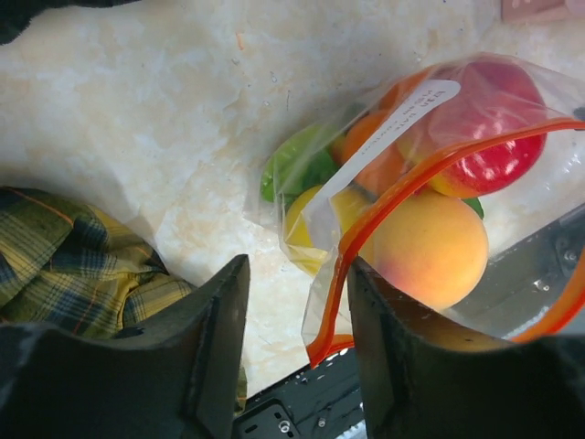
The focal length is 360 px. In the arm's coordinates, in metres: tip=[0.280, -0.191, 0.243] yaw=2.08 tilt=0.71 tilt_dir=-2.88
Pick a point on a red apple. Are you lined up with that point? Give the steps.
Red apple: pixel (496, 91)
Going straight down, the gripper lands at: (255, 197)
Gap right in the picture ~ 0.105 m
Gap up in the picture ~ 0.075 m
Picture right, in the arm's axes = (cos(yaw), sin(yaw)) = (cos(2.08), sin(2.08)) = (-0.487, 0.873)
Picture up, in the arm's axes = (-sin(yaw), cos(yaw)) = (-0.873, -0.487)
Move = gap right * picture right + gap up * picture up = 0.105 * (-0.487, 0.873) + 0.075 * (-0.873, -0.487) = (-0.117, 0.055) m
New position = tip + move = (0.280, -0.191) + (-0.117, 0.055) = (0.163, -0.136) m
Distance to move = sqrt((-0.117)**2 + 0.055**2) = 0.129 m
Lined up (within 0.02 m)? 0.129 >= 0.02, so no
